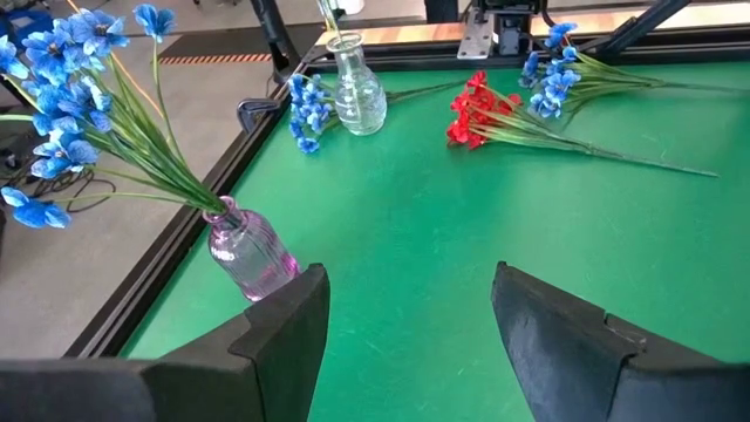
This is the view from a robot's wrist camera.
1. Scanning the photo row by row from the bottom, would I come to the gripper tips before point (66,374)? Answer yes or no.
no
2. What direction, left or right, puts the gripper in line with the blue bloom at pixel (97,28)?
left
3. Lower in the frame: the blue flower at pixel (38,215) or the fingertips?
the fingertips
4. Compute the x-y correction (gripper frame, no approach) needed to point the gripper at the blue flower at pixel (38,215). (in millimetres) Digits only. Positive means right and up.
(-219, -24)
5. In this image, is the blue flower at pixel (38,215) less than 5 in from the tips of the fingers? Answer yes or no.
no
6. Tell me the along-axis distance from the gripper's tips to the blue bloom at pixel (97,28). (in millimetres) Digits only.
158
